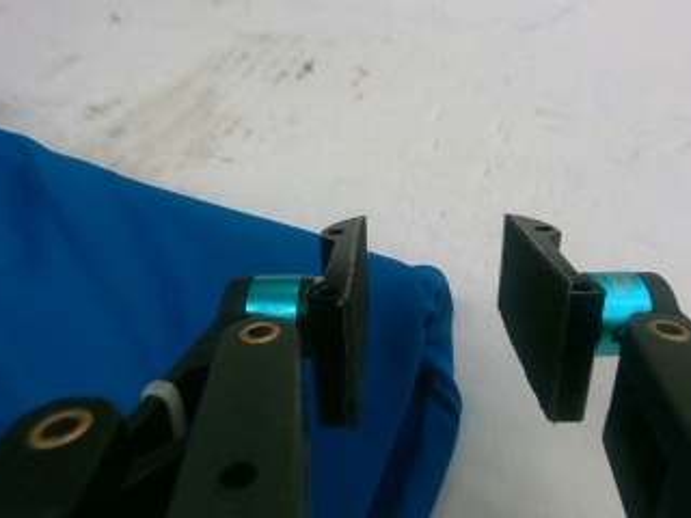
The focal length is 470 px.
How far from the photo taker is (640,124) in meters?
0.180

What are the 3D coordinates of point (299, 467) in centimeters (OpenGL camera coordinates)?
(-0.5, -2.1, -4.9)

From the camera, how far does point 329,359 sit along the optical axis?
8.0 cm

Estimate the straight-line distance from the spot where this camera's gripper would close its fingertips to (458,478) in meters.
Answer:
0.053

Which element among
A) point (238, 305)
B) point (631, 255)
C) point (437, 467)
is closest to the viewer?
point (238, 305)

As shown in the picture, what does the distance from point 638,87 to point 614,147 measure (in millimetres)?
42

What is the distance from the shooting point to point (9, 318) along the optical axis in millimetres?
178

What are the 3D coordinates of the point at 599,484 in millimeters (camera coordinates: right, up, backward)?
(63, -57, -112)

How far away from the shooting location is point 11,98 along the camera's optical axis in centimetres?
29.9

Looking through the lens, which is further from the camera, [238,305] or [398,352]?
[398,352]

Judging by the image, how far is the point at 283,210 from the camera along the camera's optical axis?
19.1 centimetres

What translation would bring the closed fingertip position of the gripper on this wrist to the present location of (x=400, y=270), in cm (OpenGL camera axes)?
(-0.1, 0.3, -3.8)

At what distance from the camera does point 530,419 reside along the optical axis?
4.89 inches

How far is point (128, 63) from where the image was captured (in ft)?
0.974

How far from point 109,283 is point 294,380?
14.0cm

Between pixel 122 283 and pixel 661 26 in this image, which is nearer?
pixel 122 283

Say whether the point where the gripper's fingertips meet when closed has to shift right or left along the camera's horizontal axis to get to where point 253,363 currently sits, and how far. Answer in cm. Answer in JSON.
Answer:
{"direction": "left", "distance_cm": 3.1}

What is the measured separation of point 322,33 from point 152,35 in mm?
120

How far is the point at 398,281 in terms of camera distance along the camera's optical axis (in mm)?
142

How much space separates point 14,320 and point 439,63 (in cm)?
21.1

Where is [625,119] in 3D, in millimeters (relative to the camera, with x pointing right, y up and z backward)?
(115, 58, -183)

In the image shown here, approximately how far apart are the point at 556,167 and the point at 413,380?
10.9 centimetres

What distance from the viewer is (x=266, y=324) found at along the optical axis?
74 mm

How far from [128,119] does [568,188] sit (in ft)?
0.724

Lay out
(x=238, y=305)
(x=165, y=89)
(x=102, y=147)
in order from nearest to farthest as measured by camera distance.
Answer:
(x=238, y=305) → (x=102, y=147) → (x=165, y=89)

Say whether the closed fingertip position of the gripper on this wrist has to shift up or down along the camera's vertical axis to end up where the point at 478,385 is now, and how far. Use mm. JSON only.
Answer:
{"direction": "down", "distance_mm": 30}

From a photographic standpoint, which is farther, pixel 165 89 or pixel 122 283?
pixel 165 89
